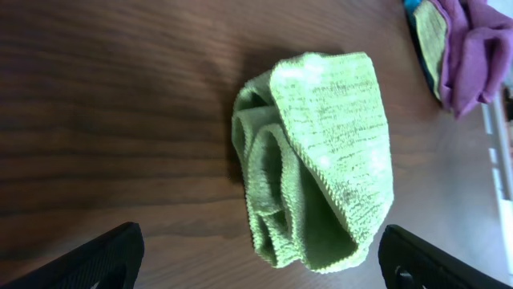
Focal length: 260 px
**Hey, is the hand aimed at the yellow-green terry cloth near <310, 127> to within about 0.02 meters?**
no

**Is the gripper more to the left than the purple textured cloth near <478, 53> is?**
yes

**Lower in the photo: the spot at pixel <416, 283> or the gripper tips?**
The spot at pixel <416, 283> is lower in the photo.

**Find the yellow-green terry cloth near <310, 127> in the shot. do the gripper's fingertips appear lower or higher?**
In the shot, the gripper's fingertips appear lower than the yellow-green terry cloth near <310, 127>.

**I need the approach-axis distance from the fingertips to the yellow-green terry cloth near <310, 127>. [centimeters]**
Ignoring sideways offset, the yellow-green terry cloth near <310, 127> is ahead of the fingertips along the tool axis by 7.5 centimeters.

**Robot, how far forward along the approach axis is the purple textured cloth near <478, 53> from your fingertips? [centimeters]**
In the gripper's forward direction, the gap from the tips to the purple textured cloth near <478, 53> measures 31.9 centimeters.

